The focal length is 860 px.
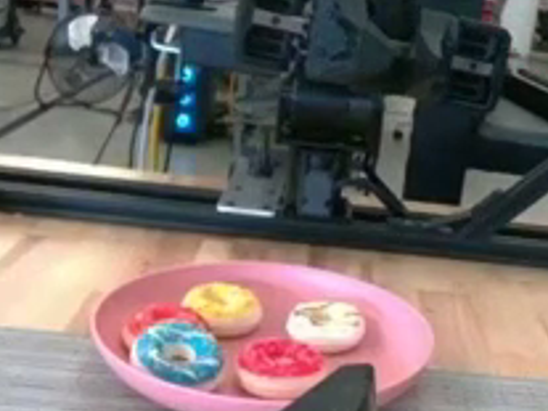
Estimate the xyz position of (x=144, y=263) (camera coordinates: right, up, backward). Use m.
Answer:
(-0.094, -0.045, -0.687)

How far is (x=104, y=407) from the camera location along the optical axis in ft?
1.605

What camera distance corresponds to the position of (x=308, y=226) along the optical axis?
2.493 feet

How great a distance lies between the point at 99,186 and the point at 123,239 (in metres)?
0.099

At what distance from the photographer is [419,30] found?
22.84 inches

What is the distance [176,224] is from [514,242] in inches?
11.86

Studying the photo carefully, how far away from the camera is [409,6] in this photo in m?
0.570

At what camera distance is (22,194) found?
0.778 m

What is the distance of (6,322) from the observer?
1.911 ft

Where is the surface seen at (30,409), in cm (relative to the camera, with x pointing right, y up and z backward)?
(-12.5, -10.9, -48.4)

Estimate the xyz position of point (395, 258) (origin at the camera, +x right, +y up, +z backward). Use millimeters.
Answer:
(107, -46, -745)

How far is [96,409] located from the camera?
1.605 feet

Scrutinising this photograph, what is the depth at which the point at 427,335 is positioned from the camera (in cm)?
51.9

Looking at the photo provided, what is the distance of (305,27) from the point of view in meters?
0.585

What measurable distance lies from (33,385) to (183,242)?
24.8 centimetres
